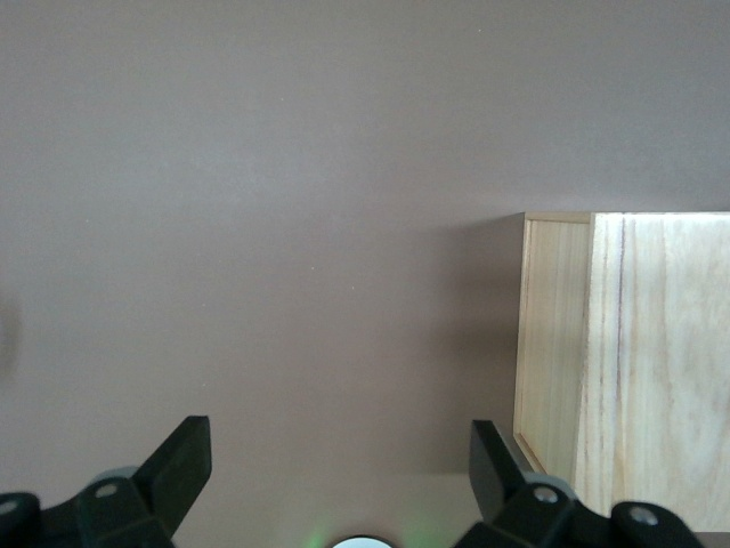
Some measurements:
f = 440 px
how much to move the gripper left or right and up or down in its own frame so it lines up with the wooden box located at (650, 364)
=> Shift 30.0 cm right and 5.1 cm down.
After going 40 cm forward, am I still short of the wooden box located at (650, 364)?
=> No.
